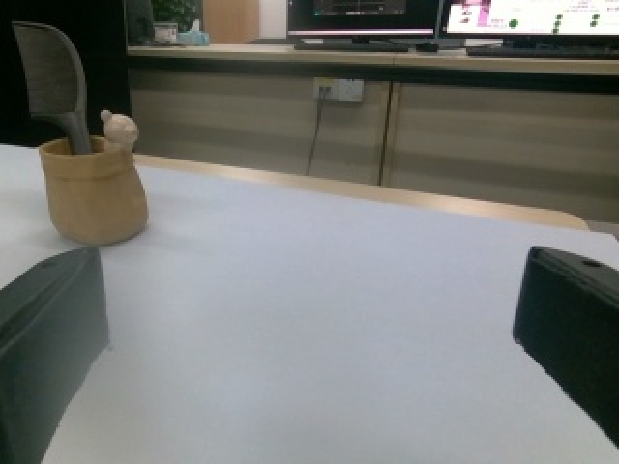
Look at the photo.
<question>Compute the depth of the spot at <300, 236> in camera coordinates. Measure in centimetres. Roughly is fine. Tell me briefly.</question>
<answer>The depth of the spot at <300, 236> is 37 cm.</answer>
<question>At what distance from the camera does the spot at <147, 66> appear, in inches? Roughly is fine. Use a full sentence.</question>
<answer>Relative to the camera, the spot at <147, 66> sits at a depth of 51 in.</answer>
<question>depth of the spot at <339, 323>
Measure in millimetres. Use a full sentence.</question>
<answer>The spot at <339, 323> lies at roughly 267 mm from the camera.</answer>
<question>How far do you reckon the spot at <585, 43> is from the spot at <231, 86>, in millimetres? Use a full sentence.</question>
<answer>In the real scene, the spot at <585, 43> and the spot at <231, 86> are separated by 1256 mm, point to point.</answer>
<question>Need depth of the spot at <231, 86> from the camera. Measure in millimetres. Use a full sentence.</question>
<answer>The camera is separated from the spot at <231, 86> by 1605 mm.</answer>
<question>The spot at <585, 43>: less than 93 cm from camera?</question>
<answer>No</answer>
